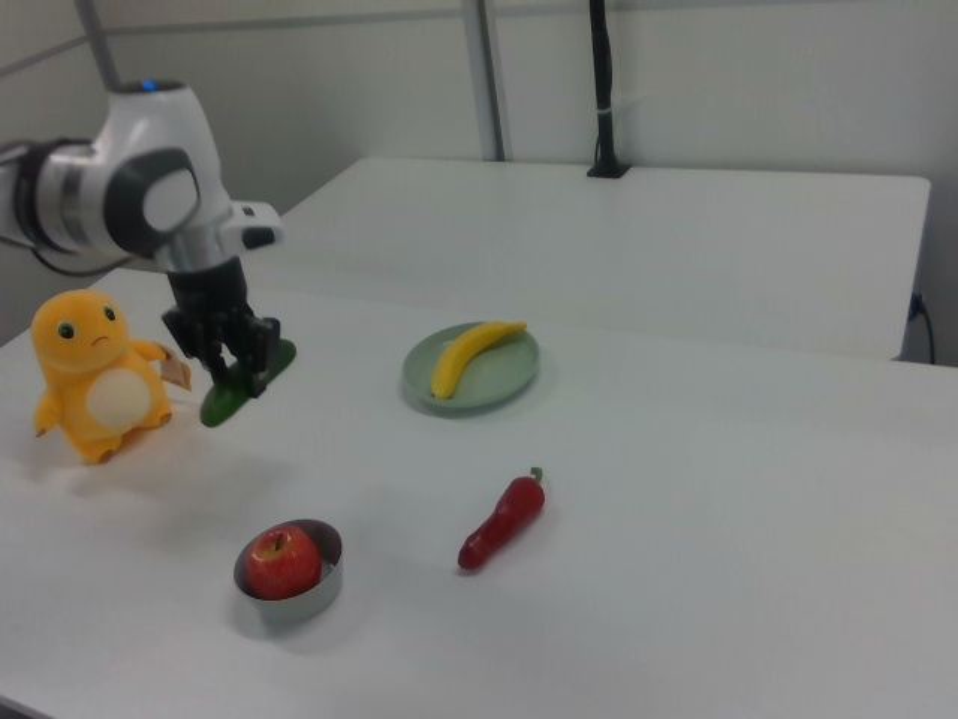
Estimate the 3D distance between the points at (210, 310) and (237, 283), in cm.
3.9
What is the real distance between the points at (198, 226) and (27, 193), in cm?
15.2
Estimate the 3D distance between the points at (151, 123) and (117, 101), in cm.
3.8
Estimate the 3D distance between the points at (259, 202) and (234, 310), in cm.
11.7
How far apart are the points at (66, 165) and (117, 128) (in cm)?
5.4
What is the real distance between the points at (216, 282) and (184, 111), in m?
0.17
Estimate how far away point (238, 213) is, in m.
0.92
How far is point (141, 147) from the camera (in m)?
0.80
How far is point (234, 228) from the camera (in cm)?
90.6
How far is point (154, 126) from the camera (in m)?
0.81
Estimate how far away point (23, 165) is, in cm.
79.4
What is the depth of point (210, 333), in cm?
99.0
